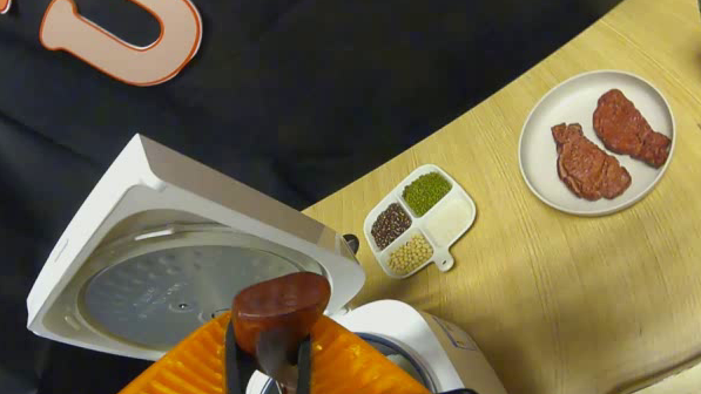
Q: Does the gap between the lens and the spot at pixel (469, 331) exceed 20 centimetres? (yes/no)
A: yes
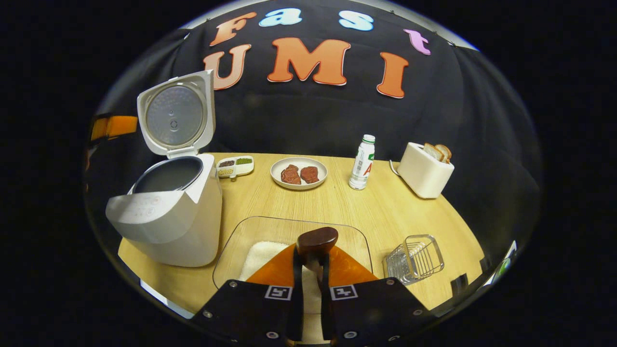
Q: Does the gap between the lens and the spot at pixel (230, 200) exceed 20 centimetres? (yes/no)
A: yes
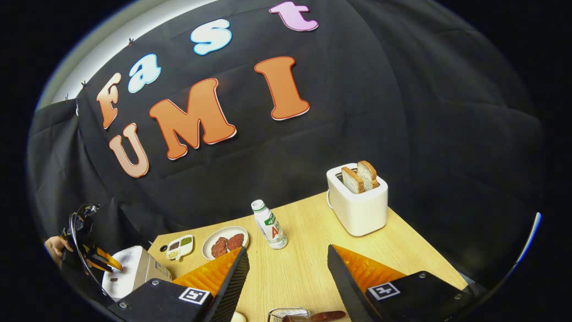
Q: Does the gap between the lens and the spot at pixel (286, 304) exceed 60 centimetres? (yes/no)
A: no
